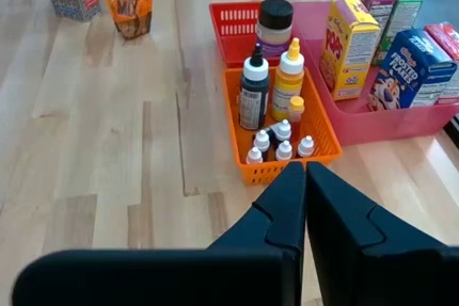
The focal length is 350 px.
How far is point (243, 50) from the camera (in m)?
0.559
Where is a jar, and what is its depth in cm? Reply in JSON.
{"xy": [274, 21], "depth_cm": 43.9}
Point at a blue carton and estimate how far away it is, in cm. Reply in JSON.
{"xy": [416, 70], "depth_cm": 39.4}
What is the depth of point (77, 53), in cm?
51.3
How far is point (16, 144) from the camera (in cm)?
39.6
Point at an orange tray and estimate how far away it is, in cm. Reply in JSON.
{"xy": [260, 174], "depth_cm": 37.2}
